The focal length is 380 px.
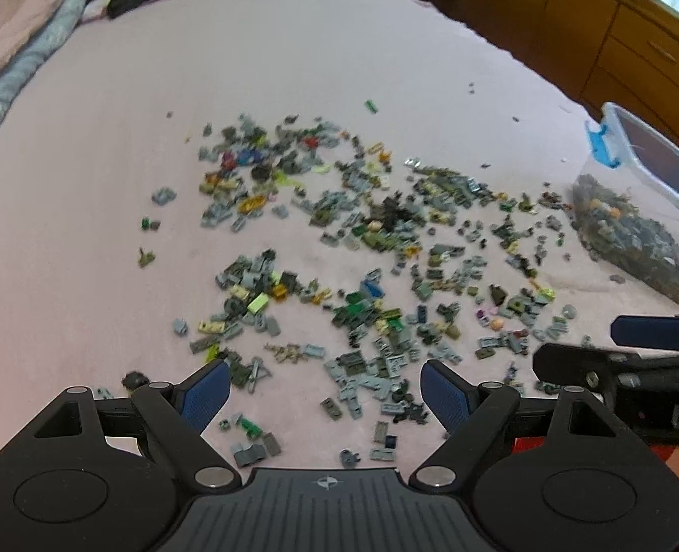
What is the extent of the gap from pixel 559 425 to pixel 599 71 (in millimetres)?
1741

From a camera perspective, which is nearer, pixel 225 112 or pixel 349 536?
pixel 349 536

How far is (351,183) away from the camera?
0.40m

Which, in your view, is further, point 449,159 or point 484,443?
point 449,159

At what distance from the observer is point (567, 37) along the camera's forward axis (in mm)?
1206

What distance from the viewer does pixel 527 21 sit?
53.74 inches

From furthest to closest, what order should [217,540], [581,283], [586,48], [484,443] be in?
[586,48], [581,283], [484,443], [217,540]

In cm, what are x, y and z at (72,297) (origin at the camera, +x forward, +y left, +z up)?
(28.6, 24.8, -2.0)

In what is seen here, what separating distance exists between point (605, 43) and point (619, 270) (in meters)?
1.37

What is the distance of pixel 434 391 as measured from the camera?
13.0cm

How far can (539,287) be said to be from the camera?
35.2 centimetres

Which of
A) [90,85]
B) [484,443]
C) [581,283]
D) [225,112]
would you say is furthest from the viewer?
[90,85]

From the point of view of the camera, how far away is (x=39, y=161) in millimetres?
407

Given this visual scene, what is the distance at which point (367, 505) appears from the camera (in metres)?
0.05

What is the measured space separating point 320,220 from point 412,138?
214 millimetres

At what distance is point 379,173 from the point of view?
42.4cm

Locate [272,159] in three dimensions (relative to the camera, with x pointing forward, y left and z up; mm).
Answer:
(418, 77, 135)

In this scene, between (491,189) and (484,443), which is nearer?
(484,443)

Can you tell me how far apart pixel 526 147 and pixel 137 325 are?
577 millimetres

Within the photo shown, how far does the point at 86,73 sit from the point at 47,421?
2.792 feet

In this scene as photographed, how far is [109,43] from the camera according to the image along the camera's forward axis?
709 mm

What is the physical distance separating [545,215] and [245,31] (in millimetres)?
731

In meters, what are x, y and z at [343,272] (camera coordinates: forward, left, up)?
(0.336, -0.004, 0.003)
